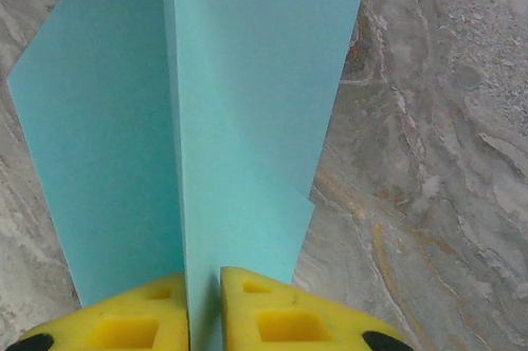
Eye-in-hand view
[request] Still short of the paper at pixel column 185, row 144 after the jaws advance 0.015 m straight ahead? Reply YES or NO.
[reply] YES.
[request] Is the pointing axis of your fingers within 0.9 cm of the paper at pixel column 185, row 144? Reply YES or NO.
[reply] NO.
